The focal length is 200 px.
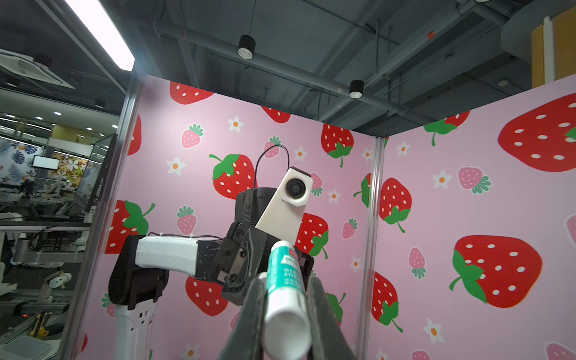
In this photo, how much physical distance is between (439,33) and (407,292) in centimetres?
203.8

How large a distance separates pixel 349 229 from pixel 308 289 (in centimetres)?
86.9

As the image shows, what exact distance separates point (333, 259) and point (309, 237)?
0.476 feet

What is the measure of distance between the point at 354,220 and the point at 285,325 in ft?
2.938

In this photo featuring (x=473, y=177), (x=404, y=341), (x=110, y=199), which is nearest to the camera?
(x=473, y=177)

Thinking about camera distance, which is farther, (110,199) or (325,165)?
(325,165)

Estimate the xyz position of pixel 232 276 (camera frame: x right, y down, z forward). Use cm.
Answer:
(-5.4, 9.6, 20.7)

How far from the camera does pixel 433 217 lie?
67.5 cm

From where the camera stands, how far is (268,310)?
7.6 cm

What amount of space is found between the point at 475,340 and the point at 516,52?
220.9 centimetres

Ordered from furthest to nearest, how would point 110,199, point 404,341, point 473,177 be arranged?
point 404,341 → point 110,199 → point 473,177

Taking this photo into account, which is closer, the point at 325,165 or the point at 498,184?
the point at 498,184

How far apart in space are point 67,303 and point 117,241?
21.57 inches

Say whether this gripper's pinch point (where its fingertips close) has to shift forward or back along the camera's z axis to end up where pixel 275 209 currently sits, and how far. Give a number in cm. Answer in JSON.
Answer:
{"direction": "forward", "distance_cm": 14.2}

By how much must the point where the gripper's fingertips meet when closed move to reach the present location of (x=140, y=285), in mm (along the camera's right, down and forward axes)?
(-290, 153, 309)

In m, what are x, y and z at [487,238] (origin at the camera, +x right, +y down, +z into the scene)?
(0.537, 0.154, 0.532)

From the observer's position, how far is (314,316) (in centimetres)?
7.2

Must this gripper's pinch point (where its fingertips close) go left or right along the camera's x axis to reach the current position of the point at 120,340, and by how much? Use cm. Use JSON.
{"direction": "left", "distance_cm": 31.3}

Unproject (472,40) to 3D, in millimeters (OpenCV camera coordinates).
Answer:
(1901, -1291, 2035)

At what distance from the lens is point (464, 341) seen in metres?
0.540

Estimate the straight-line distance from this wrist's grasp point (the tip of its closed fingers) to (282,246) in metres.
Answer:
0.033

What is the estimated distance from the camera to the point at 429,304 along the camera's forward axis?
63.9 centimetres

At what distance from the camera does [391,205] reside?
0.851 metres

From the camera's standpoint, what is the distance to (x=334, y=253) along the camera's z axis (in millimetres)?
860

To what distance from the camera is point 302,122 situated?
869mm

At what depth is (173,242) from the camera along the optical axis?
1.284 ft

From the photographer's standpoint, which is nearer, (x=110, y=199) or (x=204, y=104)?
(x=110, y=199)
